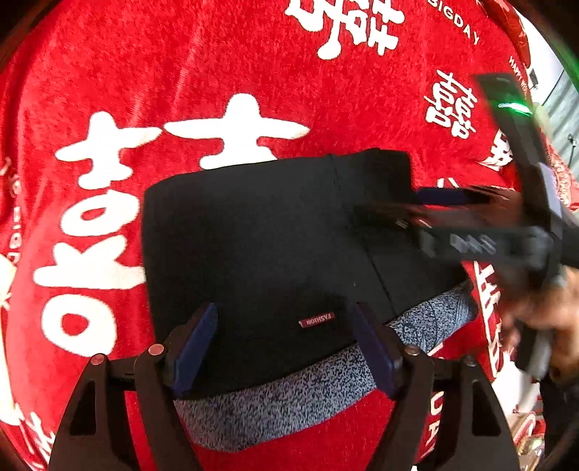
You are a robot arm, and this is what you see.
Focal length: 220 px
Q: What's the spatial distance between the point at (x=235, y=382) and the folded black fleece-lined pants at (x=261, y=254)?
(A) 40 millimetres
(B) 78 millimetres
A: (B) 78 millimetres
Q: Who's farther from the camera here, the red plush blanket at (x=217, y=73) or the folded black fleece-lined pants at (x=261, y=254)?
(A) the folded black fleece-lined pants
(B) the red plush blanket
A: (B) the red plush blanket
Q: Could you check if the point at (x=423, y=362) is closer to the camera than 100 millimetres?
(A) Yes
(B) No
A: (A) Yes
